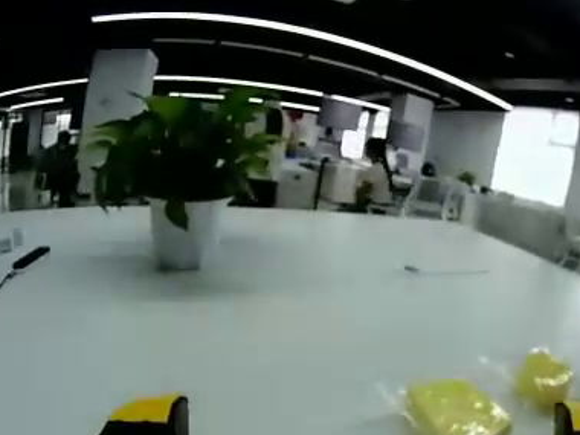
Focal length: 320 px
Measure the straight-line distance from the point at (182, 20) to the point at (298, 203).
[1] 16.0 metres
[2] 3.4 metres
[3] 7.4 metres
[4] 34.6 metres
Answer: [2]
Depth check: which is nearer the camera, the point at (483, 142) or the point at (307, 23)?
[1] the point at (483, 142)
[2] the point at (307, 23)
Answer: [2]
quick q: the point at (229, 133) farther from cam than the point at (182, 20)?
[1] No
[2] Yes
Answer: [1]
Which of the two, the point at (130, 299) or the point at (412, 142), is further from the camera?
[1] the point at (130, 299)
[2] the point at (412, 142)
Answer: [2]
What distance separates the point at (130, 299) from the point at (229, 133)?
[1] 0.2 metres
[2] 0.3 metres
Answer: [2]
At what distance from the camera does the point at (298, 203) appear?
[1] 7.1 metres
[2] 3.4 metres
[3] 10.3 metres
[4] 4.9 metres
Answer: [2]
